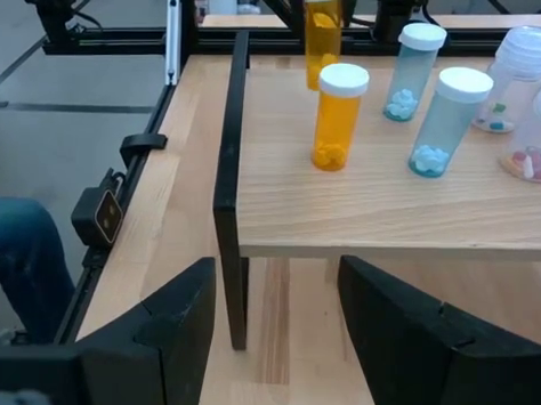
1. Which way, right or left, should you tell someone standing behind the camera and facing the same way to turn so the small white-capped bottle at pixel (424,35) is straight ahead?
right
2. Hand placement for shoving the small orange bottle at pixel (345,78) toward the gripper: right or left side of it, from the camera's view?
right
